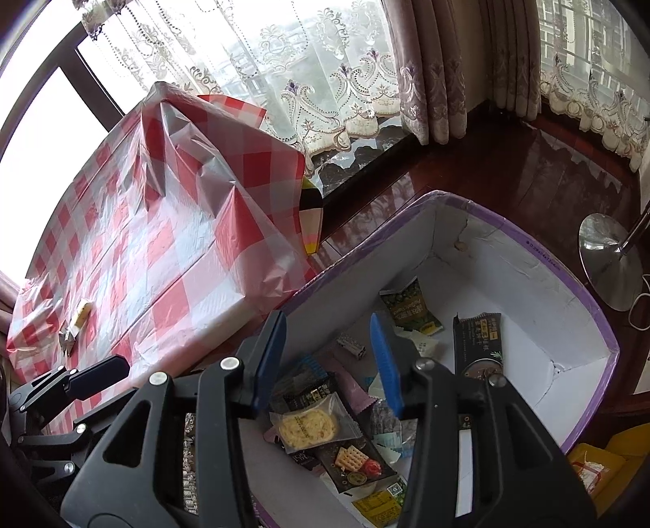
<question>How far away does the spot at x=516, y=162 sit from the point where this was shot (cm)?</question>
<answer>90.6</answer>
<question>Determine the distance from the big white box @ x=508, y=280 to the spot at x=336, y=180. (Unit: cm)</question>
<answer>87.1</answer>
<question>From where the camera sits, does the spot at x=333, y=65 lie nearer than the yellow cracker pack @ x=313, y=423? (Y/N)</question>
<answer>N</answer>
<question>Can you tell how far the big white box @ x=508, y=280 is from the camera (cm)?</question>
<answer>20.6</answer>
